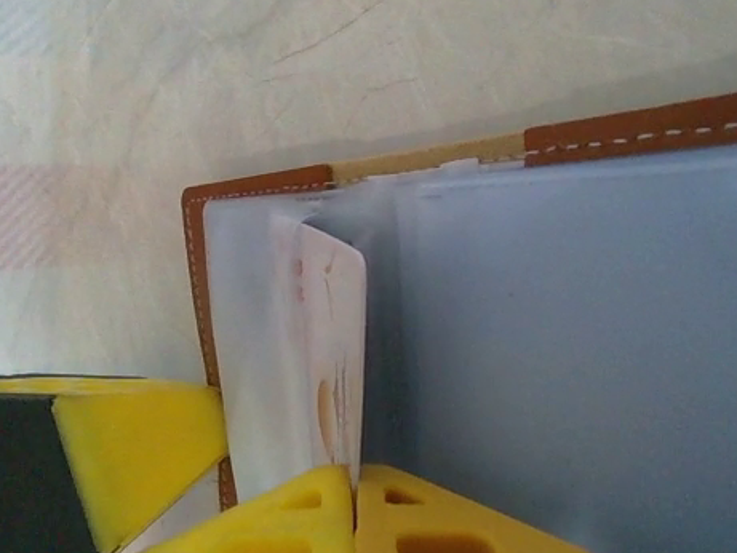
Of the sleeve seen at (253, 344) and the spot at (85, 206), the more remote from the camera is the spot at (85, 206).
From the look of it, the spot at (705, 213) is 75 mm from the camera.
The spot at (720, 549) appears at a camera distance of 77 mm.
Between the spot at (728, 112) and the spot at (384, 213), the one that lies farther from the camera is the spot at (384, 213).
In camera coordinates, the spot at (726, 491) has a depth of 76 mm.
Going straight from the sleeve seen at (253, 344) to the spot at (728, 112) covers 107 mm.
Seen from the camera, the spot at (184, 537) lies at a depth of 70 mm.
